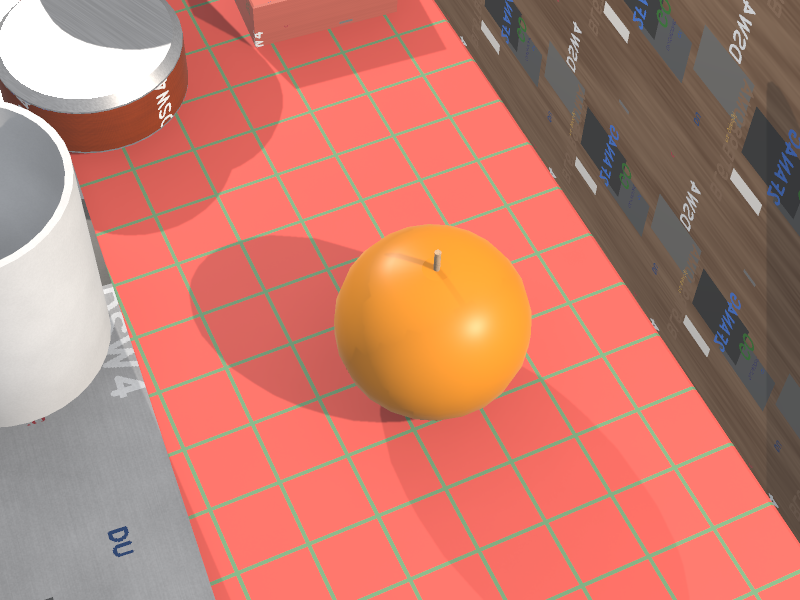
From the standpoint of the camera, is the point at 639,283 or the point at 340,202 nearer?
the point at 340,202

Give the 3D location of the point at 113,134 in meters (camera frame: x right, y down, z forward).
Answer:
(-0.127, -0.073, 0.651)

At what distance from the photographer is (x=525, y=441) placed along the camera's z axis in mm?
586

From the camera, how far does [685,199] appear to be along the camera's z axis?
100.1cm

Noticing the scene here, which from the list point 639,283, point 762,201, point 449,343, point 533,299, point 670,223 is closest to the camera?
point 449,343

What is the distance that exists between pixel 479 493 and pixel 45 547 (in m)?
0.166

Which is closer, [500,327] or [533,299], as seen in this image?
[500,327]

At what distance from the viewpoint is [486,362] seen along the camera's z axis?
545 millimetres

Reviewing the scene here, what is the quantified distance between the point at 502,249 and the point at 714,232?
0.376 metres

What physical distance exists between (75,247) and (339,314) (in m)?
0.102

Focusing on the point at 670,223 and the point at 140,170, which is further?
the point at 670,223

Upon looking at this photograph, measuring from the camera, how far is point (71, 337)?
1.844ft

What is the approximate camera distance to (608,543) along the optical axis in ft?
1.843

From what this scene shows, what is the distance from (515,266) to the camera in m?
0.636

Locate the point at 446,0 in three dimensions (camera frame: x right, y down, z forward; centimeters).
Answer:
(4.1, -26.2, 128.8)

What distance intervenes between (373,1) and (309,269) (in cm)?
15.5

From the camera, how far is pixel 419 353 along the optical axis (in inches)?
21.22

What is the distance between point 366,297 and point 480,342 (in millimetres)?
46

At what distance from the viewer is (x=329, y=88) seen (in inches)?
27.30

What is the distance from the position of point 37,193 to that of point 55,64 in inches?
3.45

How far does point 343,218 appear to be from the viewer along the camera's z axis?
649 millimetres

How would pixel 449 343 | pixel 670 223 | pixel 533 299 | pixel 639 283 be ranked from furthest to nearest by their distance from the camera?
1. pixel 639 283
2. pixel 670 223
3. pixel 533 299
4. pixel 449 343

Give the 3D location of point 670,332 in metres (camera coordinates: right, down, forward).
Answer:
(0.201, 0.024, 1.095)
